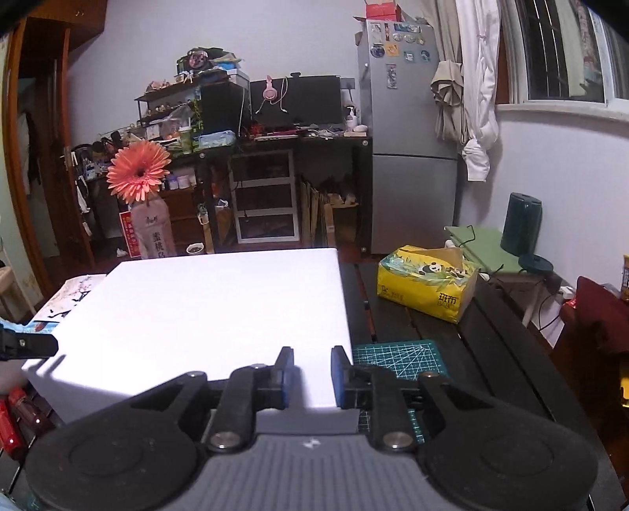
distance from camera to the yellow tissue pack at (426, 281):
380 mm
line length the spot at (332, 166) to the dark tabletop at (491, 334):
1861 mm
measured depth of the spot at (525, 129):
835 mm
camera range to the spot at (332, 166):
1964 mm
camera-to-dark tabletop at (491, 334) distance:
347 mm
